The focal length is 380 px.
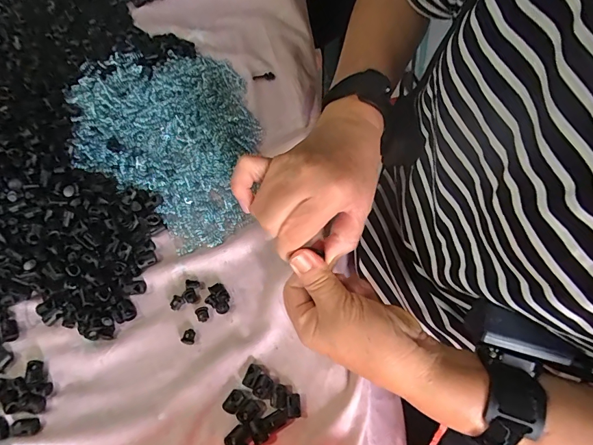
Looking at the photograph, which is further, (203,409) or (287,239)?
(203,409)

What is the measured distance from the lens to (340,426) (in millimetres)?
335

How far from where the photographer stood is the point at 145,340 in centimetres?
36.9

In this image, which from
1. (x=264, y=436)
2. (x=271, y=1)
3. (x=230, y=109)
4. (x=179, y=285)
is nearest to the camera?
(x=264, y=436)

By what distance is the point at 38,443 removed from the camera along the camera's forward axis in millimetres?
327

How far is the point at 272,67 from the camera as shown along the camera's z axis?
521mm

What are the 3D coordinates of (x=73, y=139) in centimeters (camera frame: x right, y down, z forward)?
(-24.9, -9.3, 42.8)

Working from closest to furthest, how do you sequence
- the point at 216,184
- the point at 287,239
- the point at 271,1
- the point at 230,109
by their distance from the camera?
the point at 287,239 < the point at 216,184 < the point at 230,109 < the point at 271,1

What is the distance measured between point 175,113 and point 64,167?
0.459ft

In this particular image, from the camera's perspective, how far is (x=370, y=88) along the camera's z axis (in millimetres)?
327

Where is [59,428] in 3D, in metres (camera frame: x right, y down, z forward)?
(-0.207, 0.180, 0.335)

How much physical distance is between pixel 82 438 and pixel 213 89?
405mm

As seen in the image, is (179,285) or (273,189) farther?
(179,285)

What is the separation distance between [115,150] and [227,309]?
0.750 feet

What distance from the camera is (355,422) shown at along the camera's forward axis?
340 millimetres

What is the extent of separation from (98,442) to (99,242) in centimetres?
18.3

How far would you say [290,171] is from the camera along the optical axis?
0.947ft

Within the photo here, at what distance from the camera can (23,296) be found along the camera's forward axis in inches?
15.09

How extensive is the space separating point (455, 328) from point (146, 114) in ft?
1.38

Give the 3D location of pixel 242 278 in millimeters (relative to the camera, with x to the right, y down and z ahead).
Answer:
(-56, 59, 398)

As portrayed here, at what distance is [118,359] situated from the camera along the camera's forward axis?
363 mm

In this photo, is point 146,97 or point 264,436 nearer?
point 264,436

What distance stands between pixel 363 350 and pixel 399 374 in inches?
1.12
